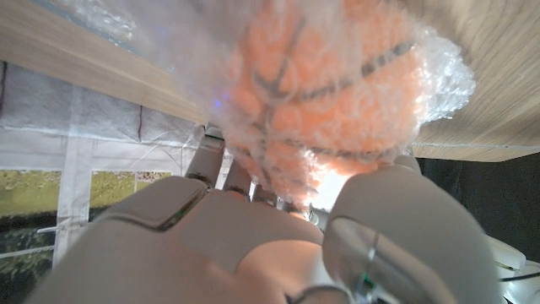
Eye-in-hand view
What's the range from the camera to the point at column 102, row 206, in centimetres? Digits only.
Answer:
38.1
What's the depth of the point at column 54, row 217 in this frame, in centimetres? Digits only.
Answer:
33.2
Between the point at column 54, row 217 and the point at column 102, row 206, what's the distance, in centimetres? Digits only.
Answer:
6.4
